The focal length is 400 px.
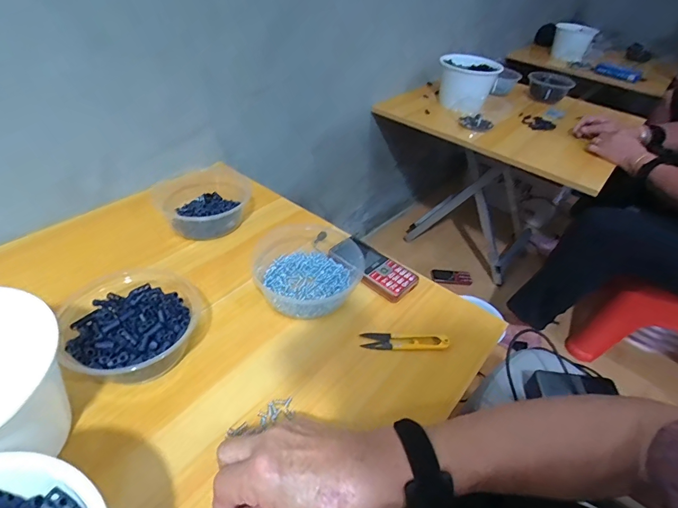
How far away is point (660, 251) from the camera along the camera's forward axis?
818mm

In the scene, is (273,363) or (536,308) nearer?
(273,363)

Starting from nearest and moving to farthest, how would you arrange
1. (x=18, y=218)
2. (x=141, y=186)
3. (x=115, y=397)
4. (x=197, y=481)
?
(x=197, y=481) → (x=115, y=397) → (x=18, y=218) → (x=141, y=186)

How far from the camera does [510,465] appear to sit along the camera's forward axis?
287 mm

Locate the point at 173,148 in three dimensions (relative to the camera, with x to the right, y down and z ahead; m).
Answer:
(-0.301, -0.192, 0.723)

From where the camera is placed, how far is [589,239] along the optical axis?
847 mm

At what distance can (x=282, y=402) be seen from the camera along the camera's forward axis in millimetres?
413

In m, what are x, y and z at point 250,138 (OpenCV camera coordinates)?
(-0.185, -0.242, 0.834)

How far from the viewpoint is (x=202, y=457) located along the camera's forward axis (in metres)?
0.37

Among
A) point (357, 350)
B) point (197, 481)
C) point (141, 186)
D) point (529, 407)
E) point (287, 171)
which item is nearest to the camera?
point (529, 407)

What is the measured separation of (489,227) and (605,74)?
85.6 cm

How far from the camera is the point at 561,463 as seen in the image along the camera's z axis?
0.950 feet

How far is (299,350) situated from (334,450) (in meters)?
0.18

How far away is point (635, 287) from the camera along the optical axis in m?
0.93

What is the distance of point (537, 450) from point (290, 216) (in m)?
0.47

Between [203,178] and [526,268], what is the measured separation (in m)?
1.30

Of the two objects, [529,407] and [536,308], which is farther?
[536,308]

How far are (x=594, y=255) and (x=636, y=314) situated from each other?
26.0 centimetres

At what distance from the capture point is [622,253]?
85.0 cm

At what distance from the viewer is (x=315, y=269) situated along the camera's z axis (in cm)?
55.9

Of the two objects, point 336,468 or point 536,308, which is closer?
point 336,468

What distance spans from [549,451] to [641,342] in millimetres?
1218

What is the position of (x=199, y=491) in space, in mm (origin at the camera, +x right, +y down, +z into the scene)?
(-122, 208, 347)
